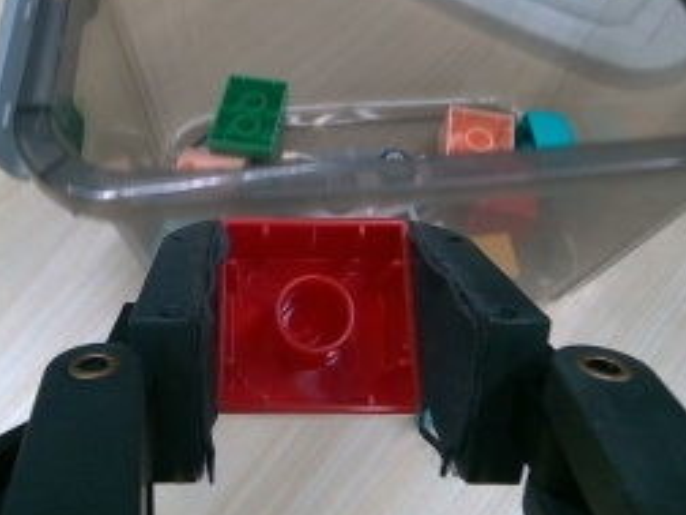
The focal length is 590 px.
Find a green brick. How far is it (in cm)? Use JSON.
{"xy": [251, 113], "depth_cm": 29.7}
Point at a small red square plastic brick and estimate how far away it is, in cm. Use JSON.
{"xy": [319, 371], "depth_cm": 10.2}
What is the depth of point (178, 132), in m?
0.324
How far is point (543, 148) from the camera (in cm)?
15.2
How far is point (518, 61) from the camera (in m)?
0.350
